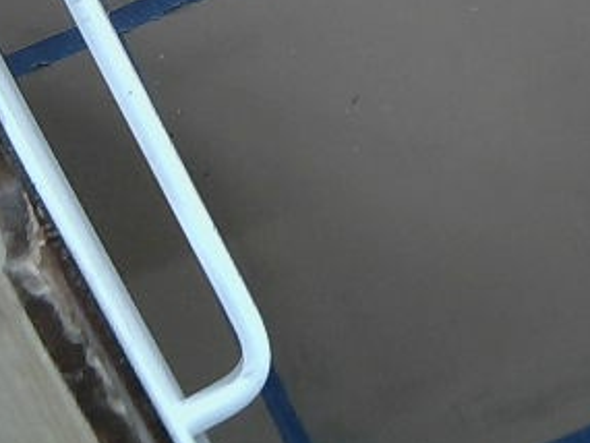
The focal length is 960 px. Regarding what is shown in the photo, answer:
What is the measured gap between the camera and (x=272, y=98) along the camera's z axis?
0.40 metres

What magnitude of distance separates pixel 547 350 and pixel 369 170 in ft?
0.35

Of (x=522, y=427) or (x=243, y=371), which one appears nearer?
(x=243, y=371)

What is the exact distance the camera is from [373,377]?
1.353 feet

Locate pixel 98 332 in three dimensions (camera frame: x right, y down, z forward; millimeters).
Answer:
(-47, 26, 235)

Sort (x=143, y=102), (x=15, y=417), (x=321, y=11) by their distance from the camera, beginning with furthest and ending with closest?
(x=321, y=11) → (x=15, y=417) → (x=143, y=102)

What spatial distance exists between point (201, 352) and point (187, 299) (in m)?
0.02

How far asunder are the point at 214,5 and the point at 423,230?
127mm

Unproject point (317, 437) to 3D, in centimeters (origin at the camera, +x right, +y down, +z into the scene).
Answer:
(1.0, 9.1, 41.7)

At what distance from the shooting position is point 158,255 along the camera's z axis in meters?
0.41

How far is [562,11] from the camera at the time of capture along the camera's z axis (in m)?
0.39

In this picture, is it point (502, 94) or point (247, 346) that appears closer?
point (247, 346)

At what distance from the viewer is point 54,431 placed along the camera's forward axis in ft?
0.97

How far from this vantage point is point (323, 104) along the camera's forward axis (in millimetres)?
396

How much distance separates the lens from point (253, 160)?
400 millimetres

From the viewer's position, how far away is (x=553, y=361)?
41.0 centimetres

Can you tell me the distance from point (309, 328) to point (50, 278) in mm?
198

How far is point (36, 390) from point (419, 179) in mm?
179

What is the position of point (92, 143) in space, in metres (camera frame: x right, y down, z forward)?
(-0.083, -0.032, 0.400)

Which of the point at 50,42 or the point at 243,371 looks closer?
the point at 243,371

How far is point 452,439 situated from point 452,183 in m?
0.11

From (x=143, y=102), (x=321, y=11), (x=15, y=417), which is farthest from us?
(x=321, y=11)

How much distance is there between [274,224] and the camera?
0.40 meters
